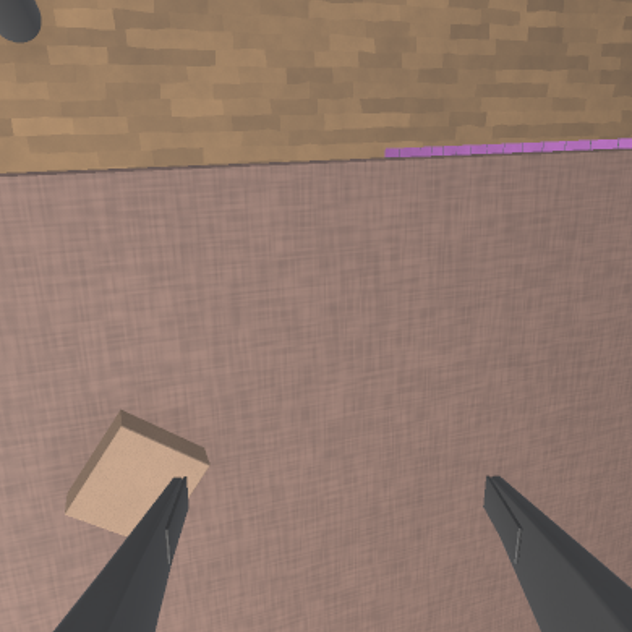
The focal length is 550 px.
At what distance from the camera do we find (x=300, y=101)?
1235 mm

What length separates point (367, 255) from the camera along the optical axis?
46.4cm

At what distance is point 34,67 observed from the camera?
3.399 ft

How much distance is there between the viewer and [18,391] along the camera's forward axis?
39.2 cm

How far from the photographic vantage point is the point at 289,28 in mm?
1186

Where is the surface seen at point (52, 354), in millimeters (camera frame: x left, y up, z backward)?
(195, -28, -394)

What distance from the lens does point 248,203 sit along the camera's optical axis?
417mm

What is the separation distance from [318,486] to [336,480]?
1.8cm

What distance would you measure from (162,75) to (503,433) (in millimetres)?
969

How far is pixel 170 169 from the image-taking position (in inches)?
15.39

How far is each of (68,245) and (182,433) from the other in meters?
0.174

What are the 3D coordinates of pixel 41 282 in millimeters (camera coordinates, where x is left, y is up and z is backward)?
(195, 23, -379)

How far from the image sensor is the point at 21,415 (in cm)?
39.7
